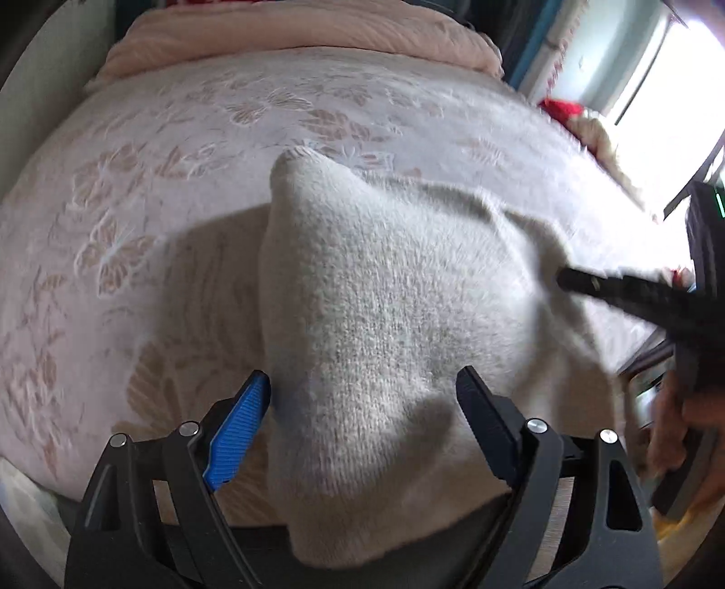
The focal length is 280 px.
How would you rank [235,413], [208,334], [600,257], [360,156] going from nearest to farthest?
[235,413] → [208,334] → [360,156] → [600,257]

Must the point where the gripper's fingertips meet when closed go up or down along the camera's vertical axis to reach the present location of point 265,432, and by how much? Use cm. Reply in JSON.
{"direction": "down", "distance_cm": 5.1}

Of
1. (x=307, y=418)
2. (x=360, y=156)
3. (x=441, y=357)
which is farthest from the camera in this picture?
(x=360, y=156)

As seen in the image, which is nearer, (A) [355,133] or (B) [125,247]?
(B) [125,247]

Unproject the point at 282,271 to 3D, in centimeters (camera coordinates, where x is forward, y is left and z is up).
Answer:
(15.2, 4.4, 1.4)

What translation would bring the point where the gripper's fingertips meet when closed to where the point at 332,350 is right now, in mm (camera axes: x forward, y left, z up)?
(-5, 13, 10)

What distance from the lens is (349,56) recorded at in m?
0.613

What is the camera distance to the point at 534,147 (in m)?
0.537

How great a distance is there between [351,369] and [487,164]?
420 millimetres

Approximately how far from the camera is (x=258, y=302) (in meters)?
0.194

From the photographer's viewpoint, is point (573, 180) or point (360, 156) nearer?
point (360, 156)

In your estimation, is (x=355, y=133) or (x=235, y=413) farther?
(x=355, y=133)

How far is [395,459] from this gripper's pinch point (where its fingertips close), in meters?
0.046

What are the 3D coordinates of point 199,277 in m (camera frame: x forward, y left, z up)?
(0.193, 0.126, 0.015)

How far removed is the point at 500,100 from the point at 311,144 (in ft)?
2.829

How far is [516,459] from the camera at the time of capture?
0.205 ft

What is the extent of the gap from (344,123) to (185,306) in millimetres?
334

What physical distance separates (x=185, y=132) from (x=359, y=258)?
356 millimetres

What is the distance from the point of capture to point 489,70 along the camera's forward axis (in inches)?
39.67

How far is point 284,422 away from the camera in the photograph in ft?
0.386

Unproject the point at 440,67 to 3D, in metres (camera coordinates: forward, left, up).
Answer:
(0.799, -0.311, 0.901)

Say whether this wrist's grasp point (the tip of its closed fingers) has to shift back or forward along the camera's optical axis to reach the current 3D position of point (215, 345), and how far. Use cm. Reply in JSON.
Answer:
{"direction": "forward", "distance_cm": 4.2}

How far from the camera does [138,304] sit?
6.63 inches

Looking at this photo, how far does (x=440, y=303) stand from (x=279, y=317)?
0.088 metres

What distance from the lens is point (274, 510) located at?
0.133m

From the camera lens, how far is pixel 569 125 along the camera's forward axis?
46.85 inches

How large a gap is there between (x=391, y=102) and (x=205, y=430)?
1.857 ft
